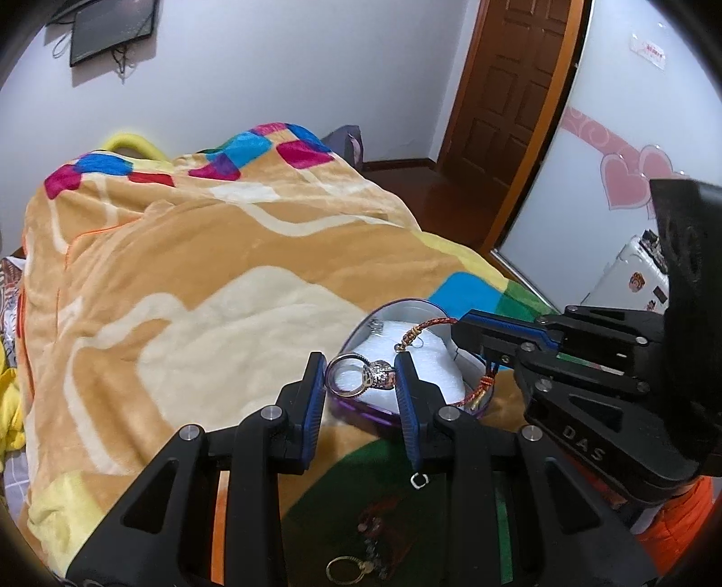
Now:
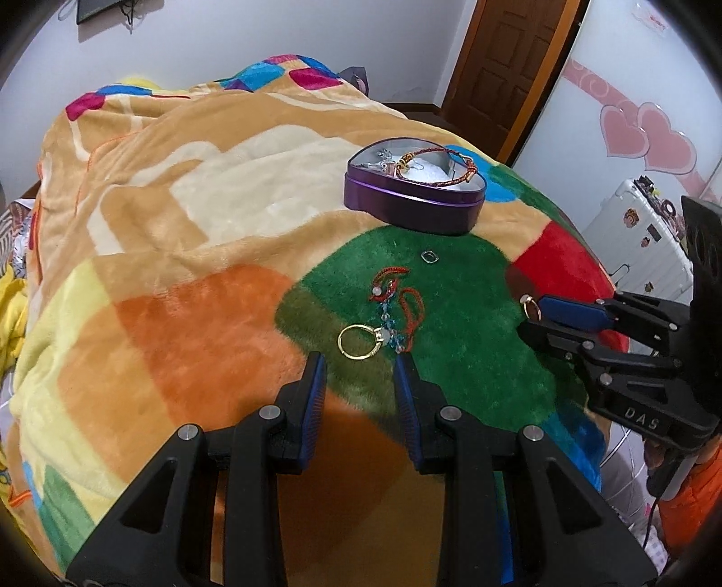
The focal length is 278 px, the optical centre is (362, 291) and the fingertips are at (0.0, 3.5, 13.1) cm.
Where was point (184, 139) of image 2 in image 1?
[147, 287]
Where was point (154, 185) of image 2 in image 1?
[122, 349]
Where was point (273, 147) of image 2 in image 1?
[246, 304]
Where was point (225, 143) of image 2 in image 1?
[191, 297]
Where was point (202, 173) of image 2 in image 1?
[171, 340]
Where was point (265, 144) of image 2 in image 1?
[236, 301]
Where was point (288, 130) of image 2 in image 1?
[262, 275]
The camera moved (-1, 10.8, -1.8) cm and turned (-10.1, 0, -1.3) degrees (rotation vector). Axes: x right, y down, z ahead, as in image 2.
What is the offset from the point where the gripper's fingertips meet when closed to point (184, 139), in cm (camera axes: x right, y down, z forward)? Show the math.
Same point in image 1: (147, 287)
Lens distortion: too large to triangulate
Depth ≈ 20.1 cm
Right of the camera ≈ -17.4 cm
Down from the camera ≈ -14.9 cm
From the fingertips = (right, down, depth) - fingertips = (-17.4, -14.9, 20.1) - (0.0, 3.5, 13.1) = (-17.4, -18.4, 7.0) cm
Is that point where the fingertips would close? no
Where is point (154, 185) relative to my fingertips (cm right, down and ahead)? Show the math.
Same point in image 1: (122, 349)
Lens distortion: too large to triangulate
Depth ≈ 17.5 cm
Right of the camera ≈ -17.7 cm
Down from the camera ≈ -9.0 cm
From the fingertips = (right, down, depth) - fingertips = (-17.7, -9.0, 17.5) - (0.0, 3.5, 13.1) = (-17.7, -12.5, 4.4) cm
Is that point where the fingertips would close? no
